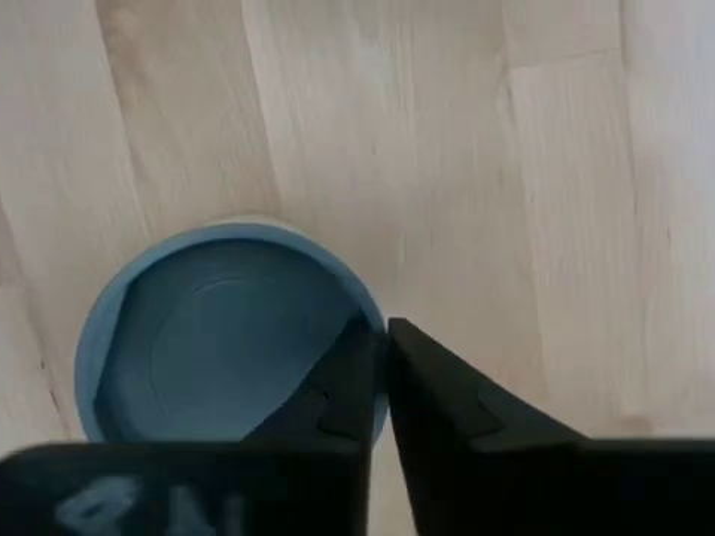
Query: Which object, the point at 194,63 or the upright can at 216,350, has more distance to the camera?
Result: the point at 194,63
Query: checking depth order, the point at 57,463 or the point at 624,198 nearer the camera?
Result: the point at 57,463
Query: How much distance lies between the point at 624,198 and the upright can at 216,350, point to point? Roughly is fine.
Result: 0.17 m
Query: How far back from the lens is the point at 627,100? Roughly is fine.
Result: 0.19 m
Query: Is the gap between the camera and the point at 663,99 smaller than 0.12 m?
Result: no
Query: Give the depth of the point at 55,118 relative to the camera. Roughly is fine.
Result: 0.15 m
Query: Say the depth of the point at 385,447. Roughly is fine.
Result: 0.19 m
Query: Find the real distance, not the image one, between the point at 627,100 and the point at 55,118. Roughly is fine.
Result: 0.21 m
